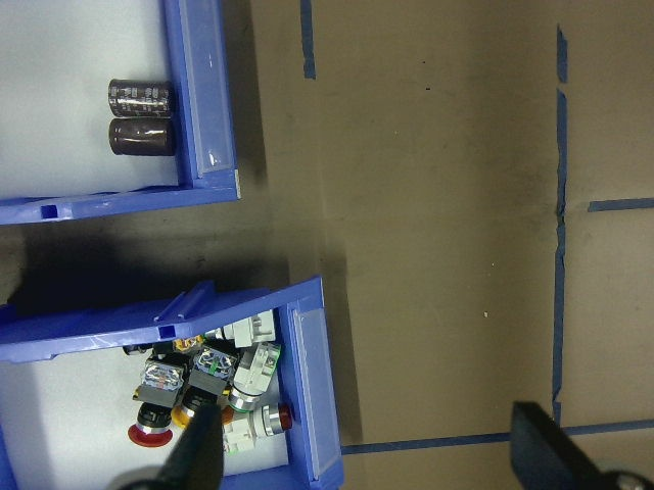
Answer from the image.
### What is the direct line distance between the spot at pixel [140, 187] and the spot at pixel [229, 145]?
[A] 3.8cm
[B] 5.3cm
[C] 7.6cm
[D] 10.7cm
D

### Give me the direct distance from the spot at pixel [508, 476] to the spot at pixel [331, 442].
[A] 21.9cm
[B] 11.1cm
A

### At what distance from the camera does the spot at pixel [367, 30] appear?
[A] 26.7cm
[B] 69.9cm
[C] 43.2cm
C

